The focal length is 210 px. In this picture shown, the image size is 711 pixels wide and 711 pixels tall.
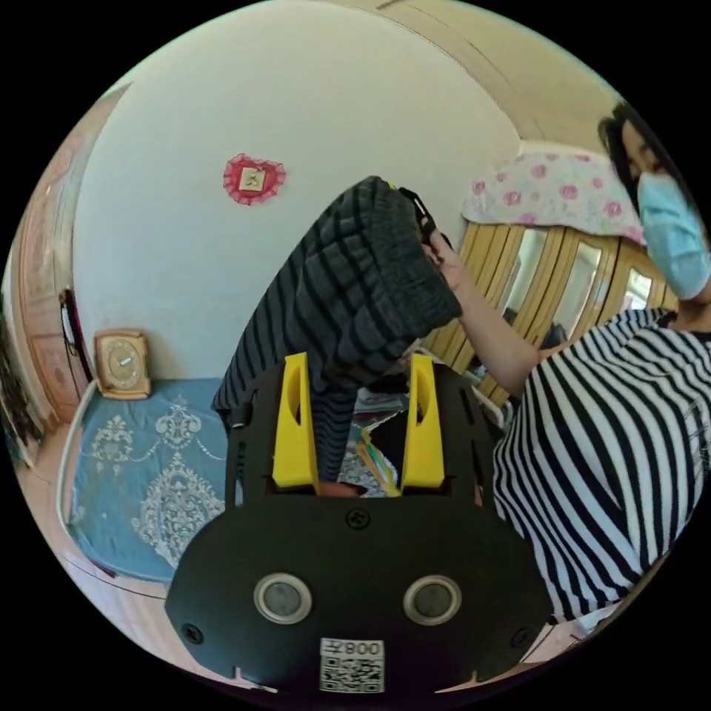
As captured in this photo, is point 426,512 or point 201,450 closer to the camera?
point 426,512

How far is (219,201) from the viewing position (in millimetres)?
582

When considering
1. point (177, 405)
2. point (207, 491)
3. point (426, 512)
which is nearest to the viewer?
point (426, 512)

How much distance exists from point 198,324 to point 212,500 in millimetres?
788

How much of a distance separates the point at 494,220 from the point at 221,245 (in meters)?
1.536

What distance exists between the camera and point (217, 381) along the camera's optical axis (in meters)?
1.023

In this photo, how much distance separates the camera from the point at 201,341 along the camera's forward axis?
0.888 meters

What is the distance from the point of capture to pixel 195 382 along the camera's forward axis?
944mm

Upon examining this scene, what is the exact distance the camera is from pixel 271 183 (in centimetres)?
64.0

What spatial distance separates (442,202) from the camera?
1027 mm

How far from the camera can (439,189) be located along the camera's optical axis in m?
0.960

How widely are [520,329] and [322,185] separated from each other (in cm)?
133.6

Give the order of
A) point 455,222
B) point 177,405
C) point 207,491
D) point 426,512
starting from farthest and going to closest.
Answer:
point 455,222 → point 177,405 → point 207,491 → point 426,512

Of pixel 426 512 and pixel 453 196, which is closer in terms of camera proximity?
pixel 426 512

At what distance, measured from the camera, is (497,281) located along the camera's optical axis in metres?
1.091

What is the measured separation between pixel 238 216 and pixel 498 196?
1495 mm

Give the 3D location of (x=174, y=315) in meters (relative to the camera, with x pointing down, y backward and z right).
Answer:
(-0.220, -0.740, -0.877)

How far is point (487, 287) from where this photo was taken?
1.159 meters

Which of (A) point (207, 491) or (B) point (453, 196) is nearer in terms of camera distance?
(A) point (207, 491)

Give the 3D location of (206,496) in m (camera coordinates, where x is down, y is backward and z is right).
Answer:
(0.495, -0.541, -0.561)

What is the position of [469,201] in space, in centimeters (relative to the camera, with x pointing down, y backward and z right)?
(-111.5, -107.9, 76.9)

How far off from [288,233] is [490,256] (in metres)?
1.208

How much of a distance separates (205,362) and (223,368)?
110mm
